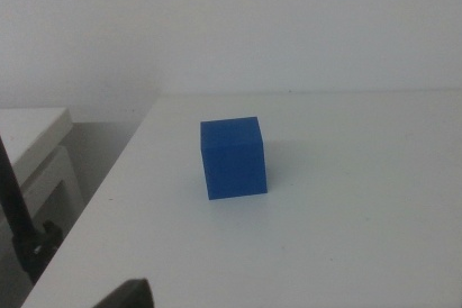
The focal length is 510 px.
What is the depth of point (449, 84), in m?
0.64
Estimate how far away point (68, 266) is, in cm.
38.3
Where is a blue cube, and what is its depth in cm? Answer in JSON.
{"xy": [233, 145], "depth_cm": 42.2}
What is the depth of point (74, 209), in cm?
67.2
